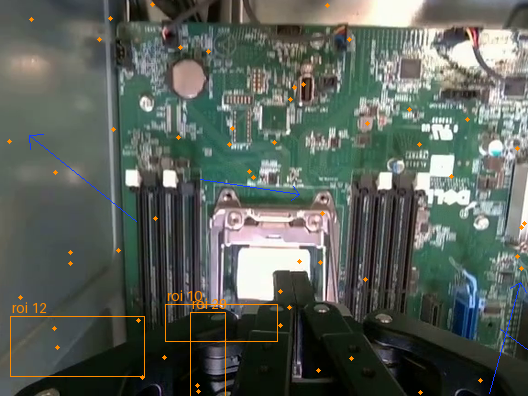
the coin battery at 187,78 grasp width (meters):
0.018
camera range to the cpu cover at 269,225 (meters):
0.206
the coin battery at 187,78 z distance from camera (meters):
0.195
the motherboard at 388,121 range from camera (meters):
0.200
